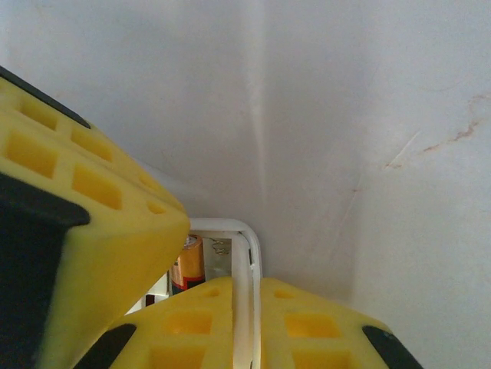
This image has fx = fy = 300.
- left shift needed to align gripper with the dark copper-ended battery @ <188, 268>?
- yep
- Please report the distance between the lens and the dark copper-ended battery @ <188, 268>. Report lengths in cm.
- approx. 8.7cm
